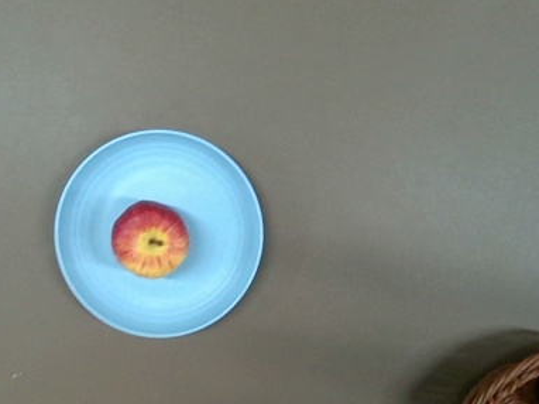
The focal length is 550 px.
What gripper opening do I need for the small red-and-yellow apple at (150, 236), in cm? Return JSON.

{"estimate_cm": 6.7}

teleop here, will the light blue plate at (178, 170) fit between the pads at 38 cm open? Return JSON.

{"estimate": true}

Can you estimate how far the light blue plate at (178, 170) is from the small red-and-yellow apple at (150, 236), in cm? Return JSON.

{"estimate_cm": 8.8}

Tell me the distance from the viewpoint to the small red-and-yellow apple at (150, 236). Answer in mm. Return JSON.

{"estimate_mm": 481}

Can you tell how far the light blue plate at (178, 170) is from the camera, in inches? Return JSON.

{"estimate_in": 20.9}

